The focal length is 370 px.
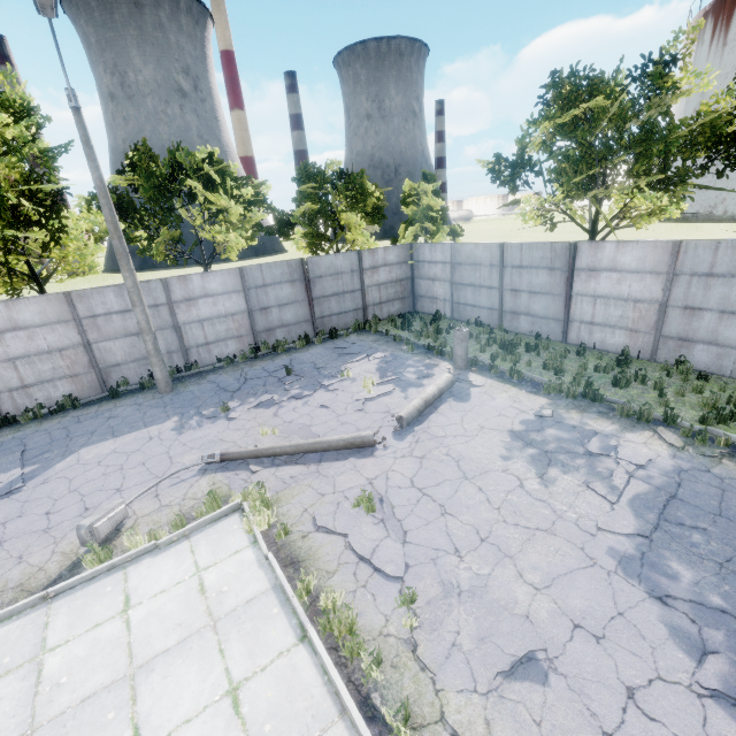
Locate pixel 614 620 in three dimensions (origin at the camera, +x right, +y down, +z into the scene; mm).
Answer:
(3168, 3242, 4727)

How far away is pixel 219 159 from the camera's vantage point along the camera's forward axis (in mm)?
19109

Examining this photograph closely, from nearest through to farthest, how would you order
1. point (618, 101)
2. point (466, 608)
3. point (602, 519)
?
point (466, 608)
point (602, 519)
point (618, 101)

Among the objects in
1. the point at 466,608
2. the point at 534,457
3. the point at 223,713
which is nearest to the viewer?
the point at 223,713

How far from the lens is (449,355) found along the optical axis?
13633mm

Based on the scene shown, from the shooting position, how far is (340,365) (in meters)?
14.0

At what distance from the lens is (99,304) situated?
1270 centimetres

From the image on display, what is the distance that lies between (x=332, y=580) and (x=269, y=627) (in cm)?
104

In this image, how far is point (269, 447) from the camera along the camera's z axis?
341 inches

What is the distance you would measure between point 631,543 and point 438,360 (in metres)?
8.61

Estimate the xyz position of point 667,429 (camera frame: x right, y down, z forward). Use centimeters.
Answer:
(673, 138, 827)

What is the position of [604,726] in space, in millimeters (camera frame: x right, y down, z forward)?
(2432, 3687, 3787)

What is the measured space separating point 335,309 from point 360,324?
4.75 ft

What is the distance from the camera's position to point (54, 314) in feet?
39.7

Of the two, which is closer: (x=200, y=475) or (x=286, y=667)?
(x=286, y=667)

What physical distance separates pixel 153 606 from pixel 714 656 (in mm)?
7263

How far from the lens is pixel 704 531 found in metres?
5.83

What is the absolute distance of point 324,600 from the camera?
511cm

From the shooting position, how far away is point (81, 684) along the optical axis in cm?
457

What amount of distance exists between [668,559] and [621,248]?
9843 millimetres

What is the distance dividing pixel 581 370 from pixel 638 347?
7.51 ft

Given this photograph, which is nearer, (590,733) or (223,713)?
(590,733)
